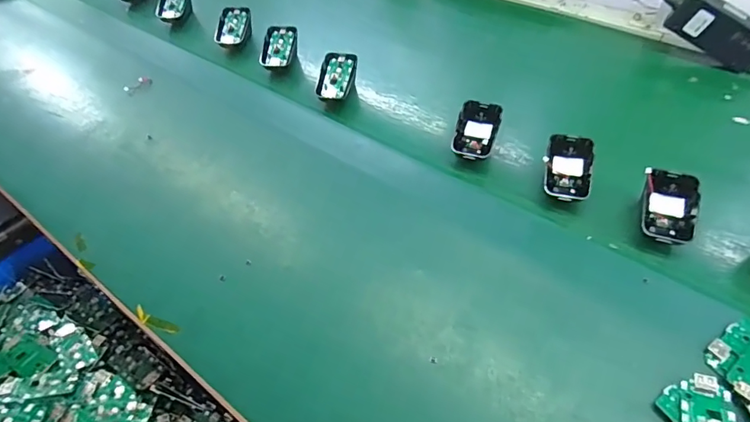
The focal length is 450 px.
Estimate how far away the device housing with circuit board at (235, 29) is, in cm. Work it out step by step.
Endpoints: (232, 7), (232, 47)
True size: about 6.1 cm
Size in the image = 47 - 7 = 40 px
Depth = focal length * true size / size in the image = 450 * 6.1 / 40 = 68.6 cm
